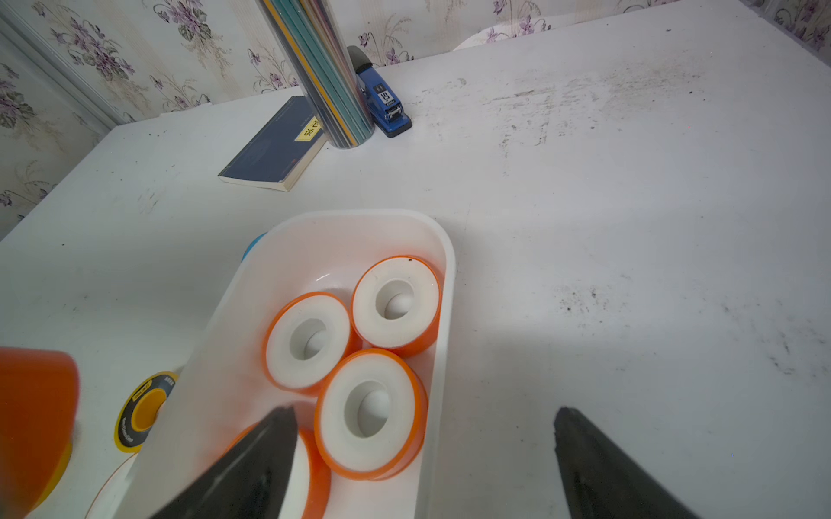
Along the approach direction, how far is the orange-rimmed roll at (370, 411) past the fingertips? Reply in plain English.
=> About 74 mm, forward only.
what sideways move puts the gripper in line with the orange-rimmed roll at (370, 411)? Reply in plain English.
=> About 34 mm left, I think.
